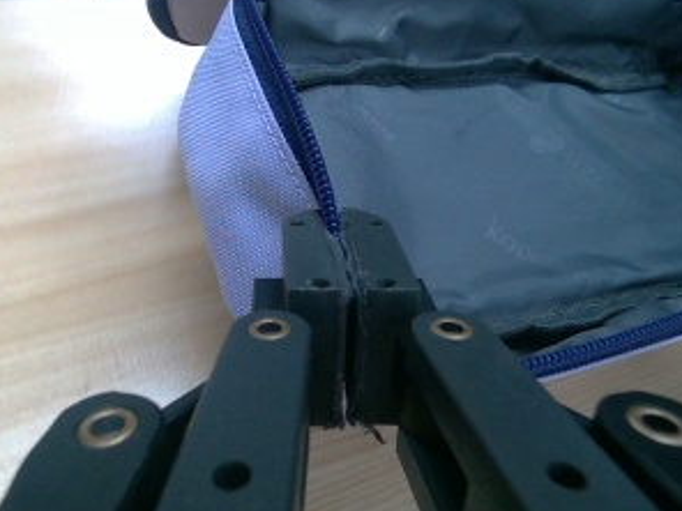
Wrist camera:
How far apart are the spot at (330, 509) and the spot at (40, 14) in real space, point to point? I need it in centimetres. 28.3 cm
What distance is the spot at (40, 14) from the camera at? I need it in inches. 10.1 in
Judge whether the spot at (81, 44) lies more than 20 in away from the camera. No
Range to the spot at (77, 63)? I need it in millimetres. 243 mm
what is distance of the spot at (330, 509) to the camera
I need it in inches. 6.2 in
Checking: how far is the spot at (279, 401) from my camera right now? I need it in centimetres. 6.0 cm
